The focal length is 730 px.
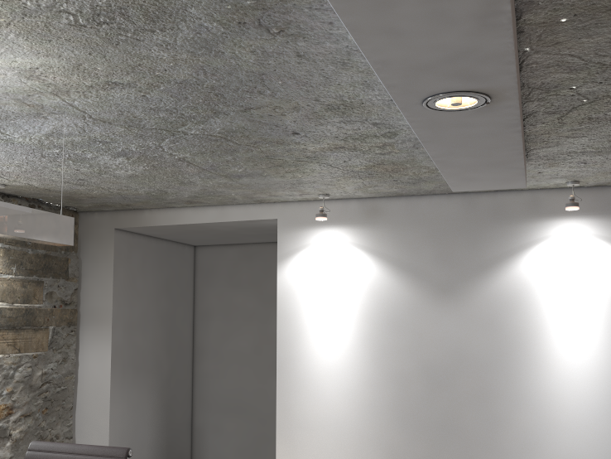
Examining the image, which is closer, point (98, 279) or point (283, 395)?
point (283, 395)

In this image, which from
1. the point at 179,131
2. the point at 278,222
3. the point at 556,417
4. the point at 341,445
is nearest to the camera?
the point at 179,131

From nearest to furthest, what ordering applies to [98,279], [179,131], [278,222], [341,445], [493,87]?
1. [493,87]
2. [179,131]
3. [341,445]
4. [278,222]
5. [98,279]

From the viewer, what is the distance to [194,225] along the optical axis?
5.37 metres

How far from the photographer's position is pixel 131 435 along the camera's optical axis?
556cm

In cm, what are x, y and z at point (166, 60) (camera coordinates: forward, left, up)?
(231, 44, 53)

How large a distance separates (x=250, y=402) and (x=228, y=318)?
0.77 meters

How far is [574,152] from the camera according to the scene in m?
3.60

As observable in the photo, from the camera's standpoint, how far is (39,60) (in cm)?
230

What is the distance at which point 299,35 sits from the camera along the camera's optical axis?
83.4 inches

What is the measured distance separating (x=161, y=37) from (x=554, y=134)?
1.88 metres

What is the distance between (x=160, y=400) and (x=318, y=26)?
459 centimetres

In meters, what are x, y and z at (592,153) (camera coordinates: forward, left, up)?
(3.62, -1.39, 0.37)

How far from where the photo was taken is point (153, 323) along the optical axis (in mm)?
5956

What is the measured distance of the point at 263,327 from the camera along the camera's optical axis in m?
6.45

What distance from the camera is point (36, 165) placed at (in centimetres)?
387

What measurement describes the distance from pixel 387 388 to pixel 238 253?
2352 millimetres

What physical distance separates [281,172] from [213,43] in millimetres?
1915

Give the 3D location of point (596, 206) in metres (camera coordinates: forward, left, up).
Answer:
(4.47, -1.75, 0.14)

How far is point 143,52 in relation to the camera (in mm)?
2243

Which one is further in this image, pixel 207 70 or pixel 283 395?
pixel 283 395

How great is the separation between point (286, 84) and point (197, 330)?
442 cm

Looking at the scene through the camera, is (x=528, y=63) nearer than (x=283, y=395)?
Yes
